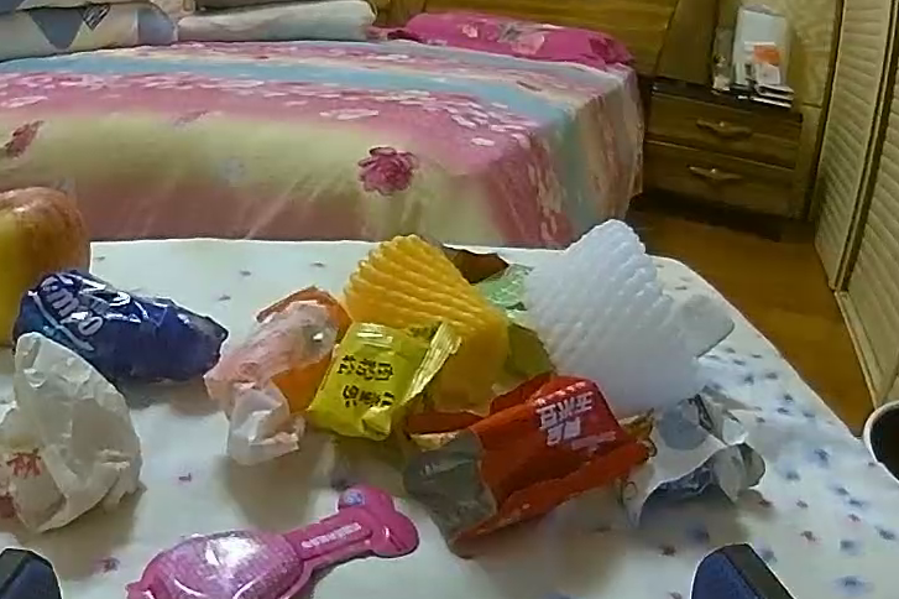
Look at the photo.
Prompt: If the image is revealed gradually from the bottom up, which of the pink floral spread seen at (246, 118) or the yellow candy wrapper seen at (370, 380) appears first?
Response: the yellow candy wrapper

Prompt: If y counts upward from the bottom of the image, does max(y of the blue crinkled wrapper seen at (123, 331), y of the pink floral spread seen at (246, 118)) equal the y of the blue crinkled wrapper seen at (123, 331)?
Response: no

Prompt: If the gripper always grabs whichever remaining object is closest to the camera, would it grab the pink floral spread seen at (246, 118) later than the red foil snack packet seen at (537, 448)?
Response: yes

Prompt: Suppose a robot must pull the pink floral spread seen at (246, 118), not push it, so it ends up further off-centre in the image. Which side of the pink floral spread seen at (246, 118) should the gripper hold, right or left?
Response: left

